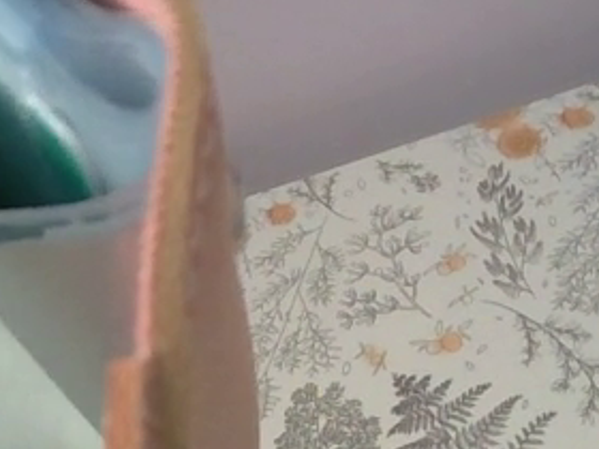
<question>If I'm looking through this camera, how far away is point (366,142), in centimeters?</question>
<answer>It's 69.0 cm away.</answer>
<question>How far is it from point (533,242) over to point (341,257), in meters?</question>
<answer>0.119 m</answer>
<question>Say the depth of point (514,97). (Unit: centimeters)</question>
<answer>Estimated at 68.0 cm.</answer>
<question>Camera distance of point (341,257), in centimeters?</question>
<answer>Point (341,257) sits about 59.6 cm away.</answer>
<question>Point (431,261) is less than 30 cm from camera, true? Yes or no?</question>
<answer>no</answer>
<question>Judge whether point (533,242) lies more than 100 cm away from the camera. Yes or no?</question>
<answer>no</answer>
